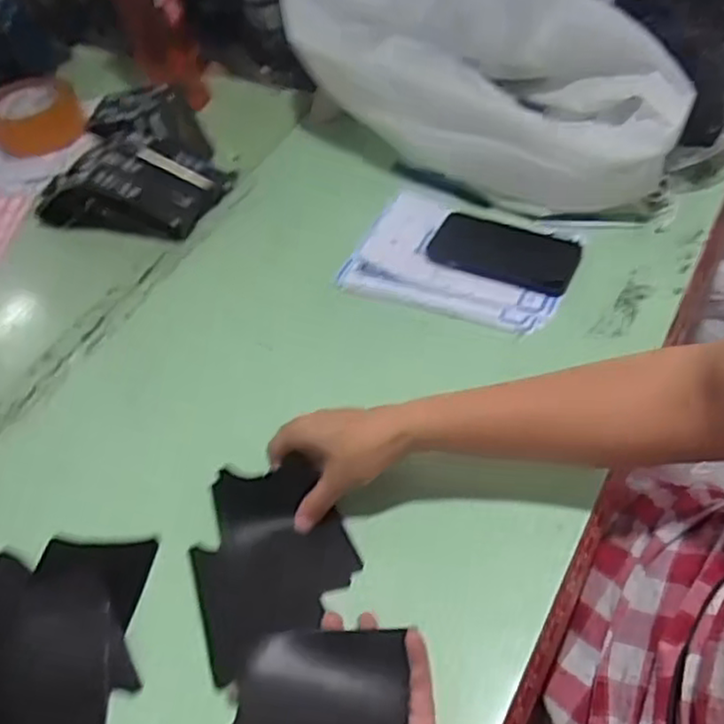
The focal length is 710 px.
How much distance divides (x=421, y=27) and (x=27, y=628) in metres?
0.670

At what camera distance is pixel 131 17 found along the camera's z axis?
891 millimetres

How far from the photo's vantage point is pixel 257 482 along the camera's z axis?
56.3 cm

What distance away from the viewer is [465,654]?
0.479 metres

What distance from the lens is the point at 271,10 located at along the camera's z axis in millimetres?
957

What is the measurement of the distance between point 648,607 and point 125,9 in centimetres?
84.5

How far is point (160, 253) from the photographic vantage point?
2.733 ft

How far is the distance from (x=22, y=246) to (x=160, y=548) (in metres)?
0.429

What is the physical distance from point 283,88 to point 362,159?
0.222 m

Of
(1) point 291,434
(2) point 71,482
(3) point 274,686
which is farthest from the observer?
(2) point 71,482

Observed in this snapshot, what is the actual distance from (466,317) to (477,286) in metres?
0.038

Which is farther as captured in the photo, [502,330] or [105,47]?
[105,47]

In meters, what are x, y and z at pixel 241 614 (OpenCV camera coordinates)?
(-0.088, 0.187, 0.517)

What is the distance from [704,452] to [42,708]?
491 mm

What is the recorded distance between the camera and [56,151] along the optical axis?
0.966 m

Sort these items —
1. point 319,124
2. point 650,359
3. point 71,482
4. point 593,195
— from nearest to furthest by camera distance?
point 650,359, point 71,482, point 593,195, point 319,124

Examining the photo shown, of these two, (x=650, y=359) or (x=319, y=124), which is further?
(x=319, y=124)

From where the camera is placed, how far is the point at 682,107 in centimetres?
63.8

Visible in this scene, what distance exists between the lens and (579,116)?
29.40 inches

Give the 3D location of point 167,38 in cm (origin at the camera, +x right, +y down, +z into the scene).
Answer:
(-22.7, -38.2, 91.6)

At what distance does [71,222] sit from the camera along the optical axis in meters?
0.843

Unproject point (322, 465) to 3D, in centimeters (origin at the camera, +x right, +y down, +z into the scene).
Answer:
(-2.9, 7.9, 53.1)

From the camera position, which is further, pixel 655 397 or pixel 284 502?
pixel 284 502
